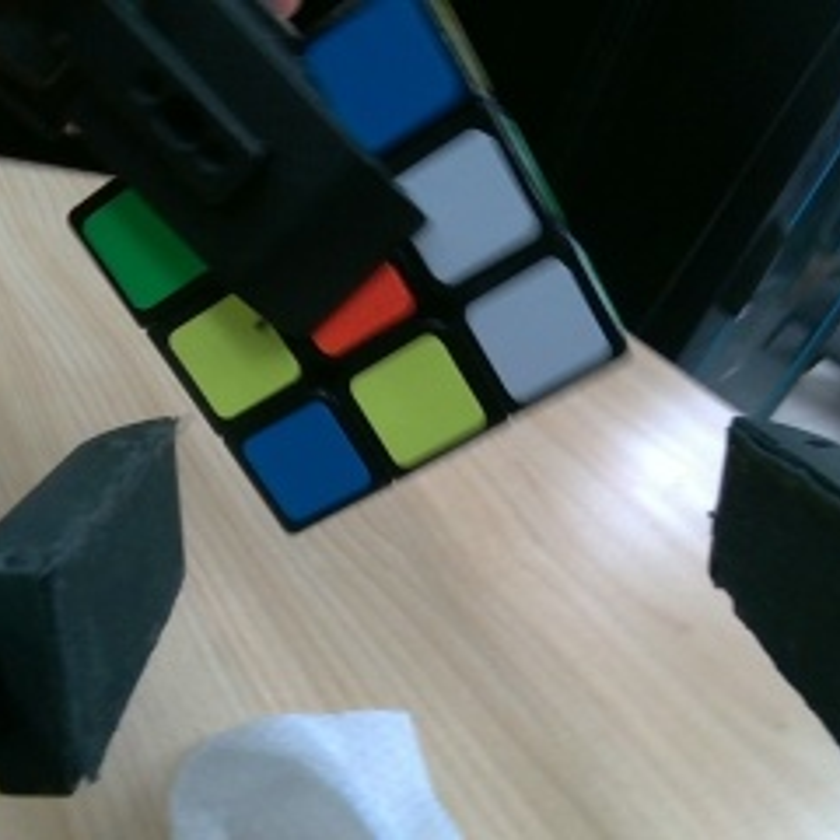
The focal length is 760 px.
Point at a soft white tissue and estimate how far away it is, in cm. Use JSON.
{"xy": [302, 778], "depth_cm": 17.1}
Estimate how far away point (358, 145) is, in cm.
8.7
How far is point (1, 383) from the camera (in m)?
0.251
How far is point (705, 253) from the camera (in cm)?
132.7
